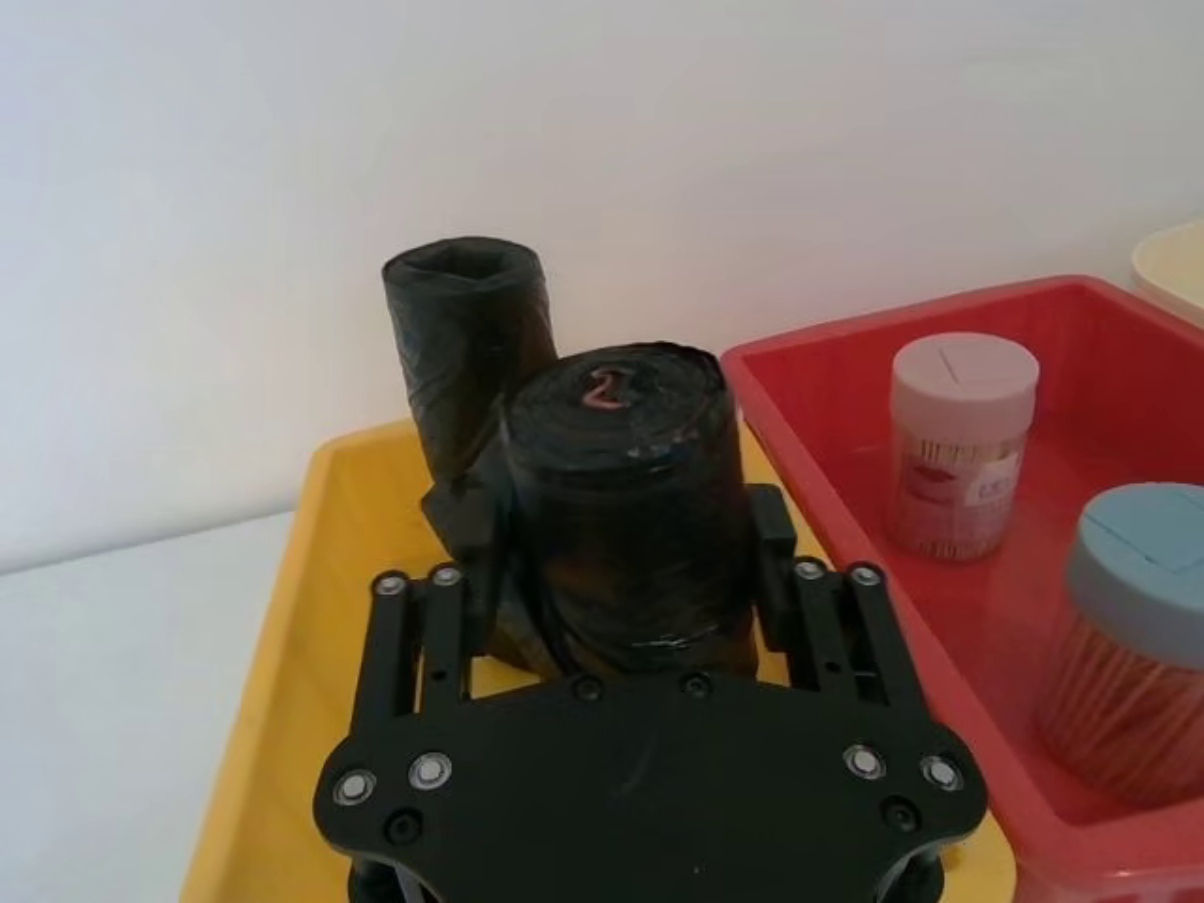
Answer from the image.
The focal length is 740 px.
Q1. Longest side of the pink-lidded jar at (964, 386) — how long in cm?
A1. about 9.2 cm

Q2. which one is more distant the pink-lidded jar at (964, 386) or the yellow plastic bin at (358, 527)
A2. the yellow plastic bin

